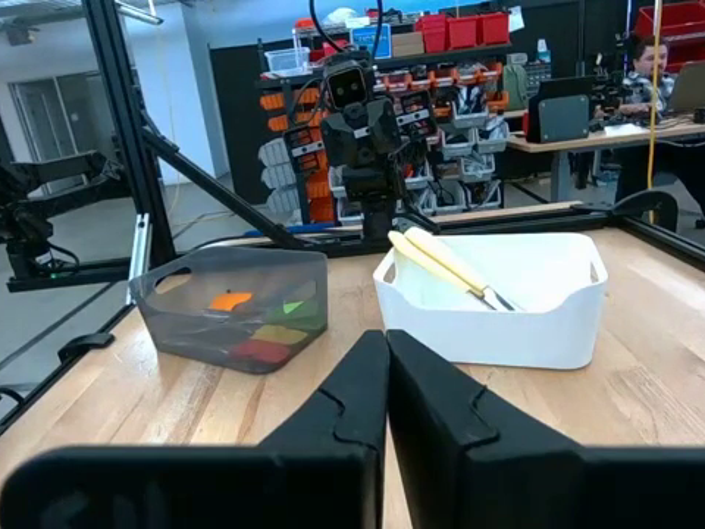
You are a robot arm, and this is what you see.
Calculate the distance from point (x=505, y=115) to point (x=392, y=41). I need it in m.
Measured in 3D, the distance from point (x=505, y=115) to point (x=392, y=41) is 0.624 m.
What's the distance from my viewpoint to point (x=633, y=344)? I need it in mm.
The camera sees point (x=633, y=344) at a depth of 435 mm.
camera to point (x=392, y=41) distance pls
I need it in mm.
Point (x=392, y=41) is at a depth of 2039 mm.
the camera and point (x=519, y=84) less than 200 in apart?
yes
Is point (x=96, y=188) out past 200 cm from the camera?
no
